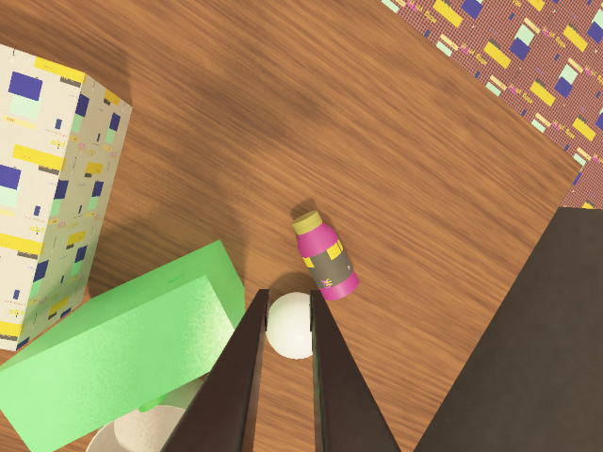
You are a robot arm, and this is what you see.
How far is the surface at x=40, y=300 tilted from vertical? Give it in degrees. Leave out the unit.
0

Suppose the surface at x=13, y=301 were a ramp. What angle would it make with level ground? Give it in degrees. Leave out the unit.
0

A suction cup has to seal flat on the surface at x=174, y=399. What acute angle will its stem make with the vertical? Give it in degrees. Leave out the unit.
89

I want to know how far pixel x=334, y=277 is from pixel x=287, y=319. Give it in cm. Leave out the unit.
6.3

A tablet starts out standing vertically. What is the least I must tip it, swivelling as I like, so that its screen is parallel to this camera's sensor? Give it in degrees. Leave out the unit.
77

